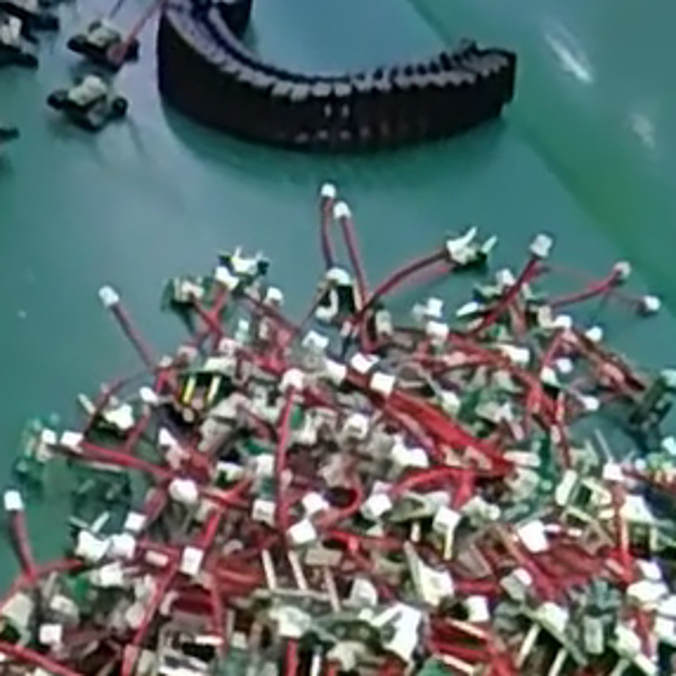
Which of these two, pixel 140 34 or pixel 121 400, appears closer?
pixel 121 400

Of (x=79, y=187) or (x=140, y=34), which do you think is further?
(x=140, y=34)

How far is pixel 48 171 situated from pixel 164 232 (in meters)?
0.056

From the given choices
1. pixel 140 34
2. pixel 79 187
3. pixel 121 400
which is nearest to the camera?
pixel 121 400

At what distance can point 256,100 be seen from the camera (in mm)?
514

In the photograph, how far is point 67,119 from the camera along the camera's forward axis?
0.517 metres

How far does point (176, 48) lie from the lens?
542 millimetres

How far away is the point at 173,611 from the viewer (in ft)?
0.985

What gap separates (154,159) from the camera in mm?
507

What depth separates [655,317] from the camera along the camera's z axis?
44.9cm

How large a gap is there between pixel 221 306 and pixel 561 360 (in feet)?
0.322

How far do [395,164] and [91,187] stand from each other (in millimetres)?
107

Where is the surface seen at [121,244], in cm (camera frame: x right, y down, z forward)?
(-7.1, -3.1, 47.2)

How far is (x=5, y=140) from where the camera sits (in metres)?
0.484

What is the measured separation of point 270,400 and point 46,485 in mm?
60

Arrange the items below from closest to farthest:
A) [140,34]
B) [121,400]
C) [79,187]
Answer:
[121,400], [79,187], [140,34]

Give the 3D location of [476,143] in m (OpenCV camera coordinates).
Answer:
(0.050, -0.071, 0.527)

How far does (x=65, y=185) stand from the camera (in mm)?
498

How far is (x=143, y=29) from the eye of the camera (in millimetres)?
557

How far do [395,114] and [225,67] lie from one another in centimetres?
6.5

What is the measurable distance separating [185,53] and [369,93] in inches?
3.03

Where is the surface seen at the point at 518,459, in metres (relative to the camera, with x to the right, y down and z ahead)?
(0.039, 0.026, 0.324)
